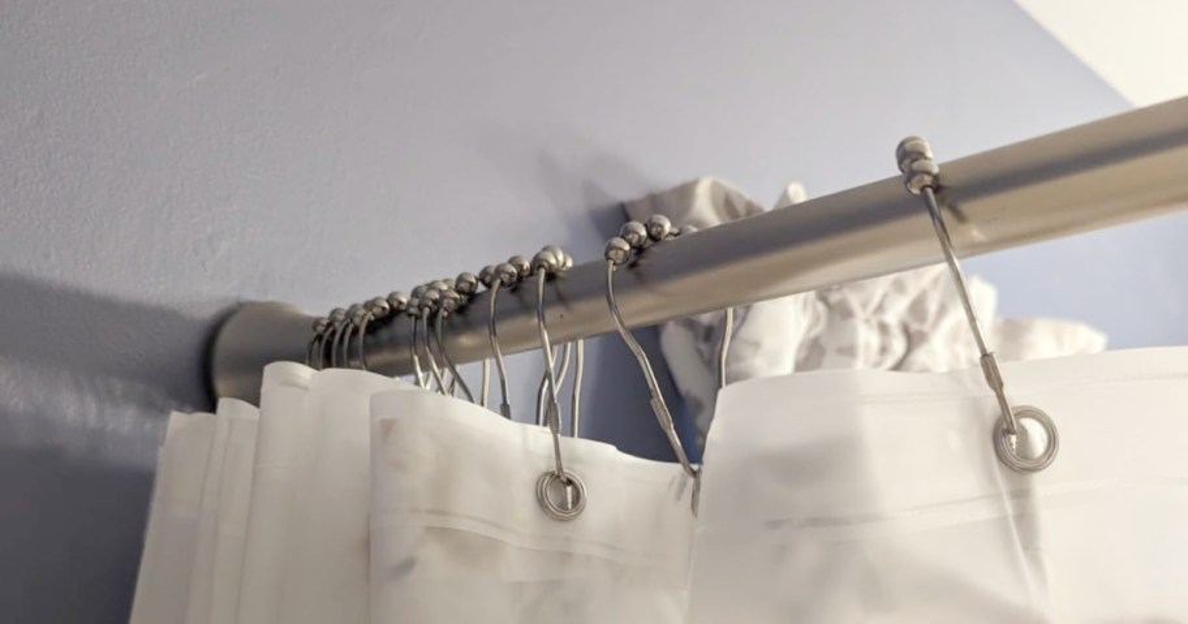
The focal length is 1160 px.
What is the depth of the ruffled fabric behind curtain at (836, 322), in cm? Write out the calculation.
Opposite edges: (690, 412), (1096, 328)
True size ≈ 31.6 cm
Size in the image = √((1096 − 690)² + (412 − 328)²) = 415 px
Distance from the camera = focal length × true size ÷ size in the image = 1160 × 31.6 ÷ 415 = 88.3 cm
